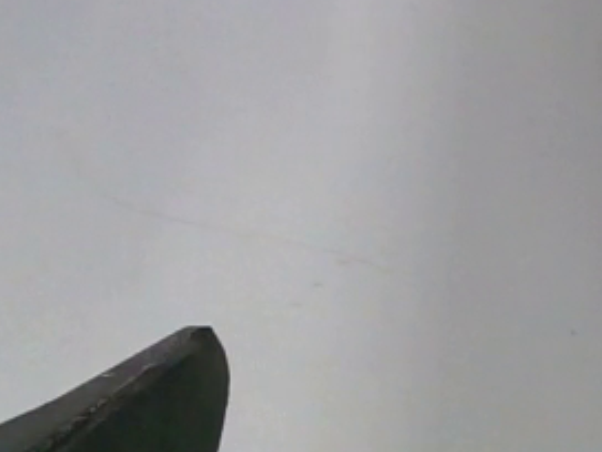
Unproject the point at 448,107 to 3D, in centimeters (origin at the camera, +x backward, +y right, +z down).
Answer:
(-53.6, 8.4, -6.7)

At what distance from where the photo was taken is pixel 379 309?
0.459 metres

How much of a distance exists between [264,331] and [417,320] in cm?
7.6

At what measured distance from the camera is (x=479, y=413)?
0.448 m

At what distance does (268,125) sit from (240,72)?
3.2cm

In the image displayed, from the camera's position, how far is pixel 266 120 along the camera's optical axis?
0.492 metres

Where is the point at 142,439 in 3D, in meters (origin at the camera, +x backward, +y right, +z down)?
(-0.123, -0.018, 0.026)

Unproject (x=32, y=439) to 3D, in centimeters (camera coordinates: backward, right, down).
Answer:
(-10.6, -2.7, 2.2)

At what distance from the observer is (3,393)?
0.392m

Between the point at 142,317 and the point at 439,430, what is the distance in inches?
5.54

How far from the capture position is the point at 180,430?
135 millimetres

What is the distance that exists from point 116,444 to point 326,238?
357mm

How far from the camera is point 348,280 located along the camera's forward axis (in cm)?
46.2

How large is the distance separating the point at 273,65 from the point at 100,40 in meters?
0.084

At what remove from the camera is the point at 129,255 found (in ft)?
1.423

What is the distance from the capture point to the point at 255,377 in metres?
0.424

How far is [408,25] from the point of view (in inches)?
21.95

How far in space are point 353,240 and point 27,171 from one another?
0.147 metres
